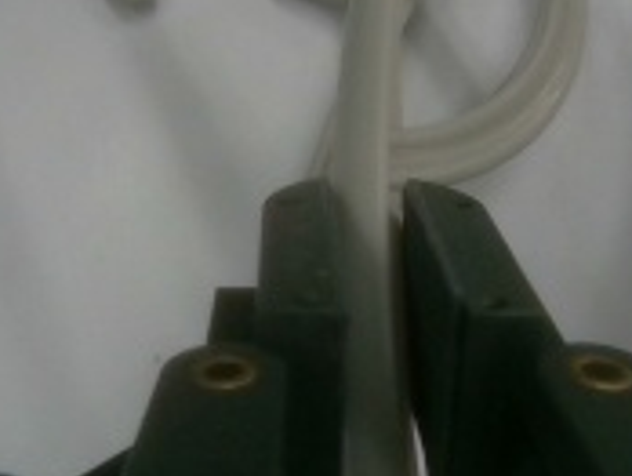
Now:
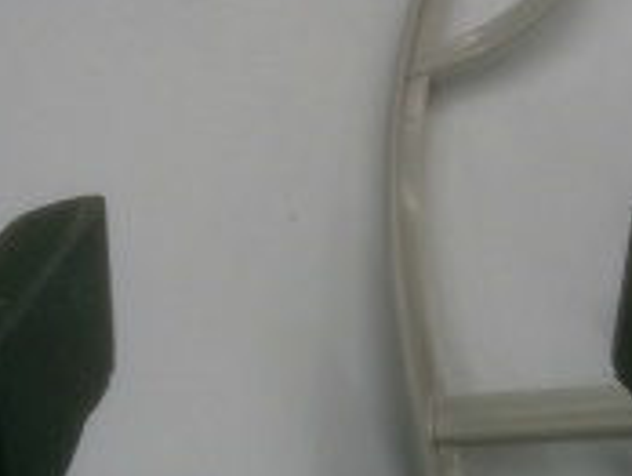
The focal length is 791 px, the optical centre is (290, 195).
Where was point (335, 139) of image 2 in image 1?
[227, 260]
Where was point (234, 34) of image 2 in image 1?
[129, 89]
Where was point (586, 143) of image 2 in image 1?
hidden
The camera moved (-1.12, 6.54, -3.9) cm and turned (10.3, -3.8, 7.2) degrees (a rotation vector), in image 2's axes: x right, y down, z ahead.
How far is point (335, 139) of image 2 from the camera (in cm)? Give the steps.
In image 1: (227, 260)
Lens distortion: small
Without the rotation = (227, 260) rotated by (-10.3, 3.8, -7.2) degrees = (296, 411)
Shift in y = 411 - 139 = 272 px
Pixels from centre = 411 - 195 = 216 px
Depth = (focal length × move down - pixels from centre × move ahead) / shift = (791 × 6.54 - 216 × (-3.9)) / 272 = (5173.14 - (-842.4)) / 272 = 6015.54 / 272 = 22.1 cm
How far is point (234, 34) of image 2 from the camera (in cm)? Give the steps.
In image 1: (129, 89)
Lens distortion: small
Without the rotation = (129, 89) rotated by (-10.3, 3.8, -7.2) degrees = (181, 249)
Shift in y = 249 - 34 = 215 px
Pixels from centre = 249 - 195 = 54 px
Depth = (focal length × move down - pixels from centre × move ahead) / shift = (791 × 6.54 - 54 × (-3.9)) / 215 = (5173.14 - (-210.6)) / 215 = 5383.74 / 215 = 25.0 cm
